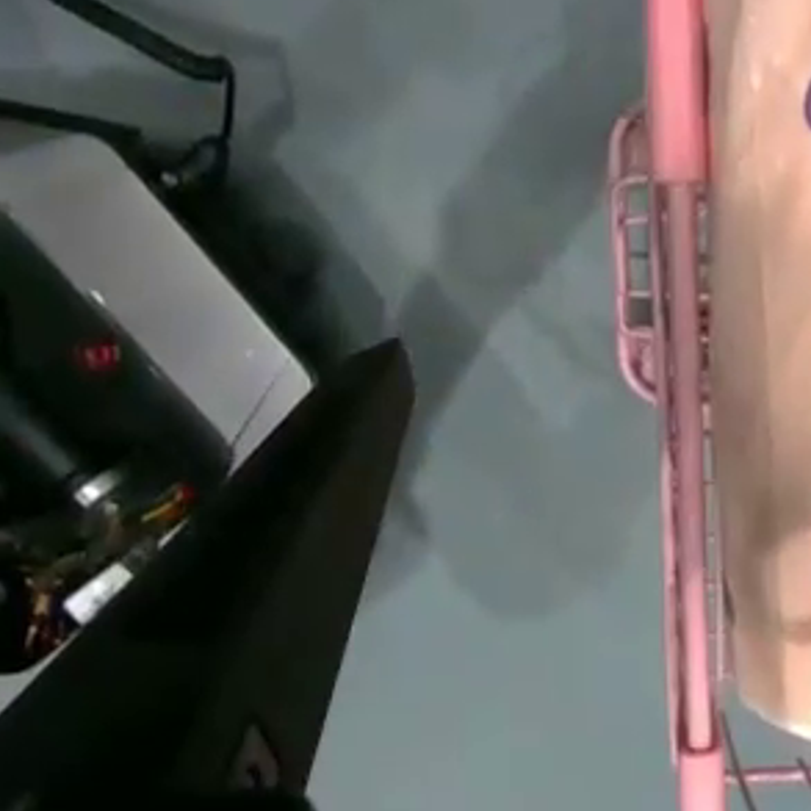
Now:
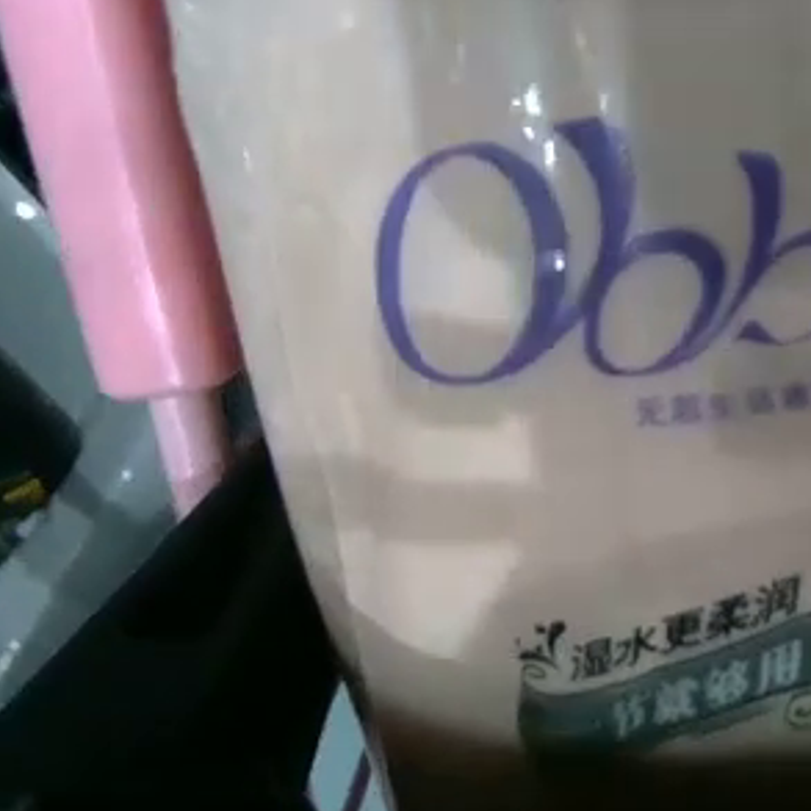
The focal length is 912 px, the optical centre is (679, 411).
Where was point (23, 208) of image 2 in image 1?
[203, 276]
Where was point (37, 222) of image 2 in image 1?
[207, 276]
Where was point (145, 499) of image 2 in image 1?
hidden
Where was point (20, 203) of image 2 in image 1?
[202, 271]
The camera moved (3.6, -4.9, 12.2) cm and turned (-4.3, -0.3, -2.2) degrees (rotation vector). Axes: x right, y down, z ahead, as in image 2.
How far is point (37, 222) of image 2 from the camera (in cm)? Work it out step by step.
Match in image 1: (207, 276)
Lens distortion: small
Corrected for the turn = (207, 276) rotated by (4.3, 0.3, 2.2) degrees = (213, 187)
Shift in x = 213 - 37 = 176 px
Pixels from centre = 213 - 679 = -466 px
Depth = (focal length · move right - pixels from centre · move ahead) / shift = (912 · 3.6 - (-466) · 12.2) / 176 = (3283.2 - (-5685.2)) / 176 = 8968.4 / 176 = 51.0 cm
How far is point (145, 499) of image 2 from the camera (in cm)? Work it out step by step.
Match in image 1: hidden, so can't triangulate
Estimated depth ≈ 55.0 cm
